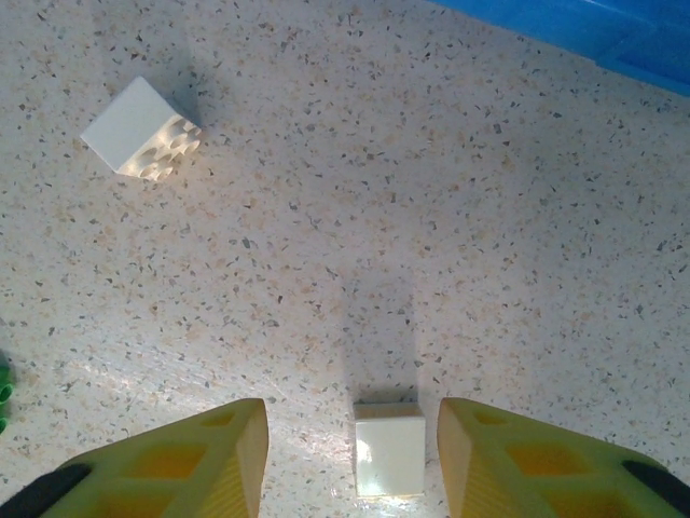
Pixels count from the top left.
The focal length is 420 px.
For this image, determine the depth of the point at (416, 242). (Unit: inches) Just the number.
7.6

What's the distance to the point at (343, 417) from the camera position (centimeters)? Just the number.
20.1

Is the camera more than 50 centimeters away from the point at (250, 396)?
no

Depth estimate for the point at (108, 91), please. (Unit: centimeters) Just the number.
17.9

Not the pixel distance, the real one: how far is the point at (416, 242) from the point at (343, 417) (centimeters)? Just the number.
9.0

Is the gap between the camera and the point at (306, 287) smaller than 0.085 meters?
no

